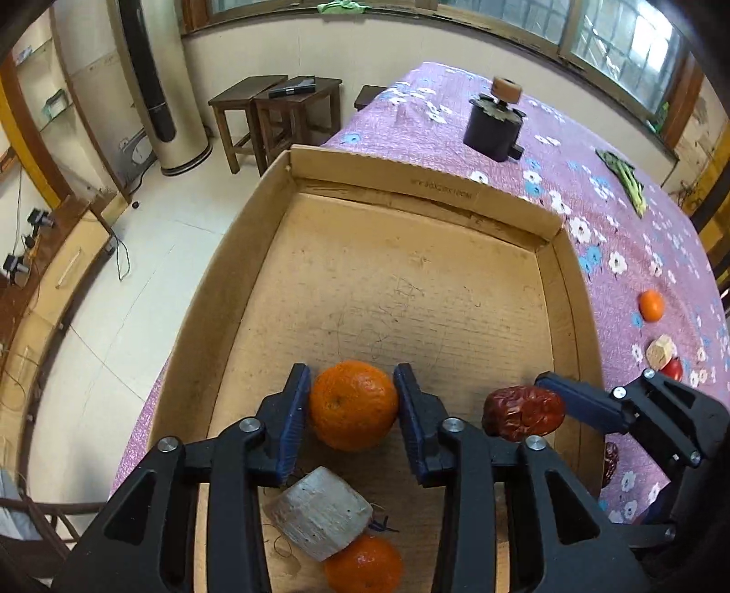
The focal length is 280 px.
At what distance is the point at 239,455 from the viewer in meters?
0.064

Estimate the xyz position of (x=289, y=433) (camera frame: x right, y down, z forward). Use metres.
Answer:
(-0.019, 0.041, 0.078)

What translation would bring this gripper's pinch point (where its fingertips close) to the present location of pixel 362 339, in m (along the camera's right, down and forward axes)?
(0.006, -0.015, 0.009)

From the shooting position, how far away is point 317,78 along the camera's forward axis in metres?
1.037

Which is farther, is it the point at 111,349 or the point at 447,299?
the point at 111,349

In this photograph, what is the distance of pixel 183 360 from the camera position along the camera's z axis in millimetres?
96

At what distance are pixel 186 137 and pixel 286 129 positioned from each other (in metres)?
0.636

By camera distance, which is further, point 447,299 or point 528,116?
point 528,116

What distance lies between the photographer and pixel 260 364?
0.128 m

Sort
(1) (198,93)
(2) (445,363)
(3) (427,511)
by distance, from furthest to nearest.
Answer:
1. (1) (198,93)
2. (2) (445,363)
3. (3) (427,511)

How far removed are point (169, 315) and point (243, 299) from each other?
1.060 meters

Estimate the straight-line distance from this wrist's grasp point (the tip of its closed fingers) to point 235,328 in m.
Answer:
0.061

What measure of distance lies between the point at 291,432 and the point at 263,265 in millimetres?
101

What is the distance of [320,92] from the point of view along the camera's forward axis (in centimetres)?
95.3

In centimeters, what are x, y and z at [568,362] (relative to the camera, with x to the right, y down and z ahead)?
(13.5, 3.9, 13.3)

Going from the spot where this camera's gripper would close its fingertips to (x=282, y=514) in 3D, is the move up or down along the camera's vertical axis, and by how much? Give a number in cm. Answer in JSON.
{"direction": "down", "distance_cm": 4.0}

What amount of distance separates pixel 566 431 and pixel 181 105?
1875 mm

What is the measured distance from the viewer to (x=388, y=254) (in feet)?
0.545

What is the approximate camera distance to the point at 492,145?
0.767 ft

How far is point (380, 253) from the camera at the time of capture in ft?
0.543

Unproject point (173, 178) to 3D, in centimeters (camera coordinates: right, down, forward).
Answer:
(-109.6, -74.6, 137.2)

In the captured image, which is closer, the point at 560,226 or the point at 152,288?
the point at 560,226

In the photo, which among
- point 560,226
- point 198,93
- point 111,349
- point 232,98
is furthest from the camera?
point 198,93

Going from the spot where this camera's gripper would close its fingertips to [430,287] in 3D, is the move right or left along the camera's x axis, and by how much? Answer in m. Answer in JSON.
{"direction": "right", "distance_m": 0.046}

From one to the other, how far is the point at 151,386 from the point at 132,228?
93.3 centimetres

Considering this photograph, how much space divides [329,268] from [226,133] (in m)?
1.409

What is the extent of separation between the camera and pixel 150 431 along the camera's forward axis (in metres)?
0.076
